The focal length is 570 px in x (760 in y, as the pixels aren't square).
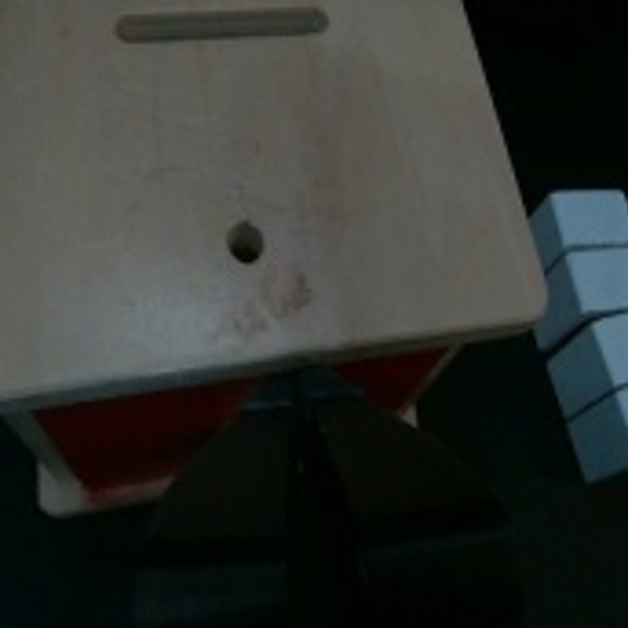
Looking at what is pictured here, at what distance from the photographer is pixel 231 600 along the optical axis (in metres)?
0.071

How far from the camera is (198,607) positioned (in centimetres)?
7.1

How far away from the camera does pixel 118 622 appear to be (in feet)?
0.650

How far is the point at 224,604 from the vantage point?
71 mm

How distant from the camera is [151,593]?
70 millimetres

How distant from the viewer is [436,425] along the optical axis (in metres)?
0.245

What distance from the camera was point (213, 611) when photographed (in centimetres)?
7.1
